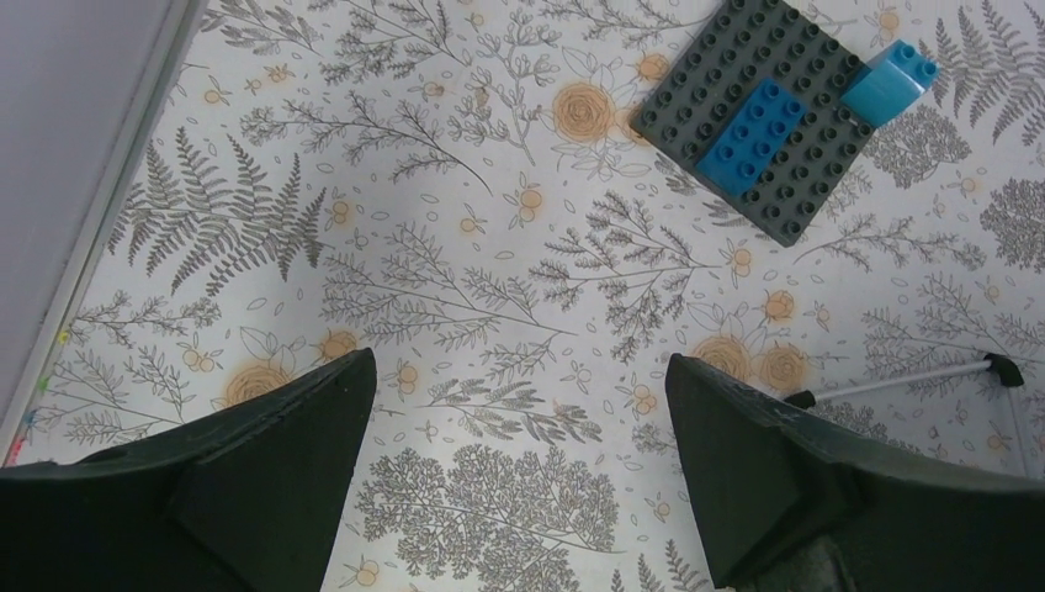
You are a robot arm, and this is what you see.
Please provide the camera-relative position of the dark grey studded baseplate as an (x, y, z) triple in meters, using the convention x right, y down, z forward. 0.151, -0.166, 0.337
